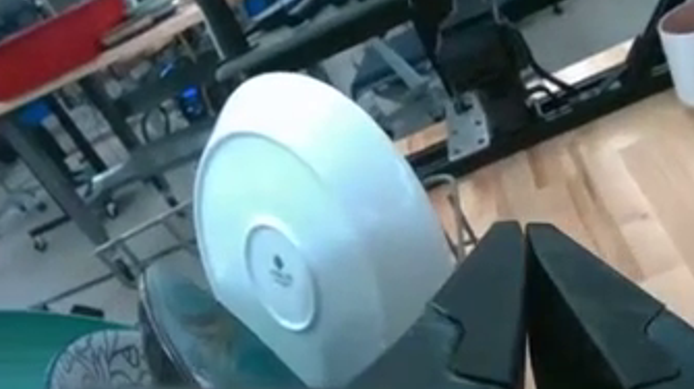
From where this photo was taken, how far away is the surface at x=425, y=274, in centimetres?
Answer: 32.8
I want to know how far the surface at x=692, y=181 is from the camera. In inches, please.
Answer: 20.7
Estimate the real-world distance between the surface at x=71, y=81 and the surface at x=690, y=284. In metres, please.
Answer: 2.844
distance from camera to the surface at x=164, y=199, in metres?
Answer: 3.944
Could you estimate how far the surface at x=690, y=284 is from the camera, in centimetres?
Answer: 43.8
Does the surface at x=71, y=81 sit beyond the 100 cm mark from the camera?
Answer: yep
